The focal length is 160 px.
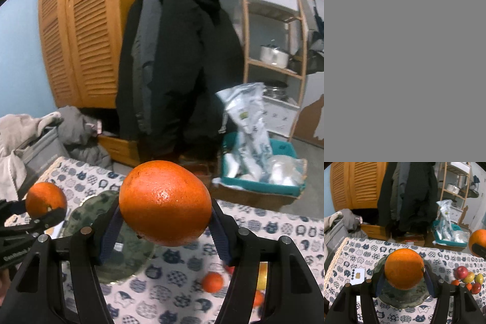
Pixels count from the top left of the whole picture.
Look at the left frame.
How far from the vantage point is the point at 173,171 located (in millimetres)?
98

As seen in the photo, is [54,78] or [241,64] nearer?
[241,64]

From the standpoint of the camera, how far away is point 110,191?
1.455 ft

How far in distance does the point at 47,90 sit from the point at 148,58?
3.152ft

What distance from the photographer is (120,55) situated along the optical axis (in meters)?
0.520

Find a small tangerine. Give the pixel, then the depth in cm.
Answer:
[212, 282], 21.8 cm

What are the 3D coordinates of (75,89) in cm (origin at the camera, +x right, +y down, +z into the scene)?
(-54.4, -45.1, 78.7)

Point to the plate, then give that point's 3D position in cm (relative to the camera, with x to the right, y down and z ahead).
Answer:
(121, 260), at (-9.6, 23.0, 30.3)

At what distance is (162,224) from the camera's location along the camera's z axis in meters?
0.085

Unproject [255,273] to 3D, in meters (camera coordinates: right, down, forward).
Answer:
(0.038, 0.046, 0.043)

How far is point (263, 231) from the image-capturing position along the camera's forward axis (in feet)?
1.003

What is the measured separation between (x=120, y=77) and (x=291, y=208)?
3.849 ft

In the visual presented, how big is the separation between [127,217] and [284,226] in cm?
42.4

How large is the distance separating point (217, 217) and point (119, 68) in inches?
26.13

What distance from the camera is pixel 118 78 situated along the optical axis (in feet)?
1.900

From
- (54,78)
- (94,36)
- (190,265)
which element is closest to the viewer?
(190,265)

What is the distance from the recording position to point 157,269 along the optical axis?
26.9cm

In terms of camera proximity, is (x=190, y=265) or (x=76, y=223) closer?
(x=190, y=265)

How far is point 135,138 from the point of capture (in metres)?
0.703
